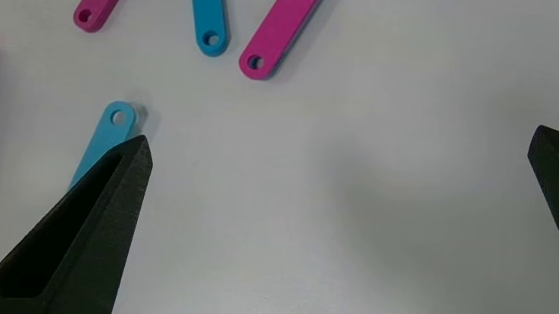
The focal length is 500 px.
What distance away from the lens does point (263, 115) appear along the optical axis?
284 millimetres

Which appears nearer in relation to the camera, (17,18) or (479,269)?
(479,269)

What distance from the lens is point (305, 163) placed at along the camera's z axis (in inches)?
10.72

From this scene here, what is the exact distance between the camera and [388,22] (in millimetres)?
280

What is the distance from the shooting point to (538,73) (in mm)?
256

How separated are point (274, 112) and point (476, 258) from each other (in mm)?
133

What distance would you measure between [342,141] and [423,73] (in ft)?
0.191

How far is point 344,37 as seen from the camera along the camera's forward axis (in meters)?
0.284

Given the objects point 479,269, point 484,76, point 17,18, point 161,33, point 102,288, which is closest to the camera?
point 102,288

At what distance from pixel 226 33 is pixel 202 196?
0.319 ft

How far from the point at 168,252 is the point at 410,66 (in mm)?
170

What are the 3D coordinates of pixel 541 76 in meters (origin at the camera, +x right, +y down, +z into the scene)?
(0.140, -0.043, 0.256)

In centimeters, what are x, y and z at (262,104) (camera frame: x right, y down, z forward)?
(-0.9, -3.0, 28.5)

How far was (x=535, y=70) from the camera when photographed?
25.7 centimetres

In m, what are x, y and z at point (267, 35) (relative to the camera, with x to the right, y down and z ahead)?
(-0.006, -0.069, 0.280)

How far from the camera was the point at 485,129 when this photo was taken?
25.6 centimetres

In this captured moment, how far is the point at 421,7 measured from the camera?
0.278 meters

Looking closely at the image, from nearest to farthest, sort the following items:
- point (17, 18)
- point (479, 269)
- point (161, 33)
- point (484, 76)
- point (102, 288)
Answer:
point (102, 288)
point (479, 269)
point (484, 76)
point (161, 33)
point (17, 18)

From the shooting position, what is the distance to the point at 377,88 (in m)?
0.273

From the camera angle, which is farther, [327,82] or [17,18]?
[17,18]

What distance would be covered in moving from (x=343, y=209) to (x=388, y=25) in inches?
4.26

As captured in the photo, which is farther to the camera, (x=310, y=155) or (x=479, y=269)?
(x=310, y=155)

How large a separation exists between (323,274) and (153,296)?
0.314 ft
